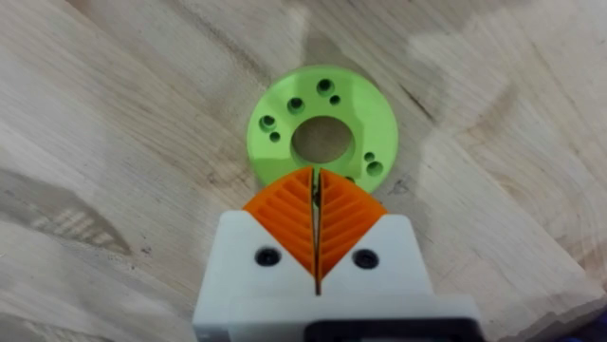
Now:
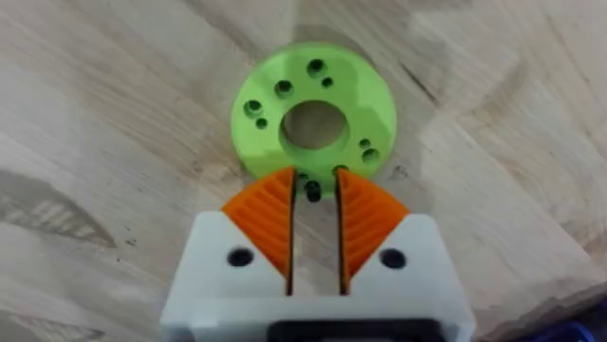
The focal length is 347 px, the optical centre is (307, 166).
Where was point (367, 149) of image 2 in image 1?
[371, 162]
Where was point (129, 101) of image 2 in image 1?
[153, 116]
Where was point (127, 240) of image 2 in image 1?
[142, 248]
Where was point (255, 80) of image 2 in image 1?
[269, 98]
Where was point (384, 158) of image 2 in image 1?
[387, 171]
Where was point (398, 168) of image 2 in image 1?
[400, 182]
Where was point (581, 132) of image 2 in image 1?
[570, 150]
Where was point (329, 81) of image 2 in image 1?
[337, 98]
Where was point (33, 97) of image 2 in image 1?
[66, 112]
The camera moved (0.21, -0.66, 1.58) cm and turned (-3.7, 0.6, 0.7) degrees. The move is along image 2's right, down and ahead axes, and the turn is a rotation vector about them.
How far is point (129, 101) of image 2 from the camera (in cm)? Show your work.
Same point in image 1: (153, 116)
Lens distortion: small
With the camera's turn undone = (153, 116) rotated by (3.7, -0.6, -0.7) degrees = (146, 95)
Shift in x = 146 − 129 = 17 px
Pixels from centre = 146 − 307 = -161 px
Depth = (focal length × move right − pixels from centre × move ahead) / shift = (347 × 0.21 − (-161) × 1.58) / 17 = (72.87 − (-254.38)) / 17 = 327.25 / 17 = 19.2 cm
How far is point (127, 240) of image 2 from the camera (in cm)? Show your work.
Same point in image 1: (142, 248)
Lens distortion: small
With the camera's turn undone = (142, 248) rotated by (3.7, -0.6, -0.7) degrees = (141, 227)
Shift in x = 141 − 127 = 14 px
Pixels from centre = 141 − 307 = -166 px
Depth = (focal length × move right − pixels from centre × move ahead) / shift = (347 × 0.21 − (-166) × 1.58) / 14 = (72.87 − (-262.28)) / 14 = 335.15 / 14 = 23.9 cm
